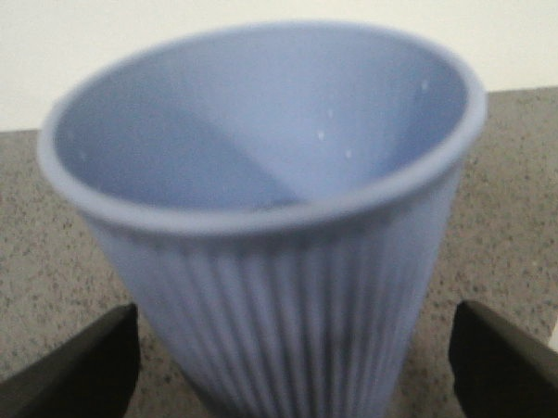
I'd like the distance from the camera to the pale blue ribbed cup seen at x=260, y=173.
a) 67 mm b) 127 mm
b
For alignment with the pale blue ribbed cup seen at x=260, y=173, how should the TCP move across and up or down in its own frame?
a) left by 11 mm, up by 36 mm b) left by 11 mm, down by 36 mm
a
